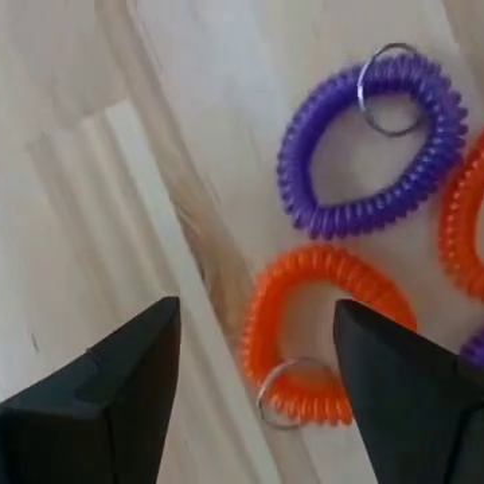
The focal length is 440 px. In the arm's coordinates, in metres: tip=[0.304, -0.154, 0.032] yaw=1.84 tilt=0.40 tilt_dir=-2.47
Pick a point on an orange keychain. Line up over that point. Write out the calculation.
Orange keychain: pixel (317, 330)
Where the gripper would land: (273, 310)
Offset right in the image: about 0.014 m
Offset up in the image: about -0.007 m
Image right, in the arm's axes = (cos(yaw), sin(yaw)) = (cos(1.84), sin(1.84)) = (-0.266, 0.964)
Image up, in the arm's axes = (-sin(yaw), cos(yaw)) = (-0.964, -0.266)
Move = offset right * image right + offset up * image up = 0.014 * (-0.266, 0.964) + (-0.007) * (-0.964, -0.266) = (0.003, 0.015) m
Goal = tip + move = (0.304, -0.154) + (0.003, 0.015) = (0.307, -0.139) m
Distance to move = sqrt(0.003^2 + 0.015^2) = 0.015 m
Lined up before the move (within 0.02 m)? 0.015 < 0.02, so yes
